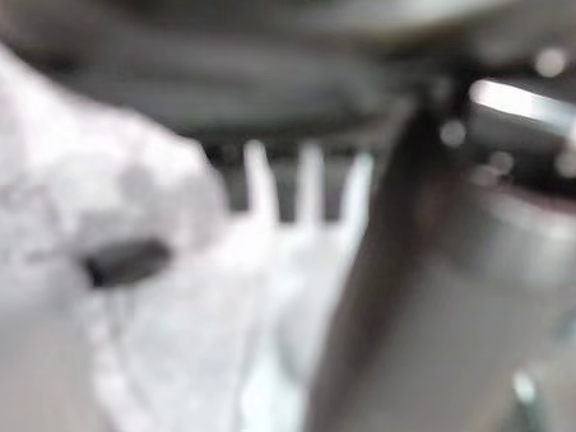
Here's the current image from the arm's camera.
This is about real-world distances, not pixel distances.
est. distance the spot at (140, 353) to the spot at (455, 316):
57.9 centimeters
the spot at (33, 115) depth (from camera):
55.0 centimeters
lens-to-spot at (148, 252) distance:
57.1 centimeters
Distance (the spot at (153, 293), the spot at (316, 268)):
48.2 centimeters
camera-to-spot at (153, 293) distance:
56.9 centimeters
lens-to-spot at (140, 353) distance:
55.5 centimeters
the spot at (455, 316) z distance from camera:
6.0 centimeters
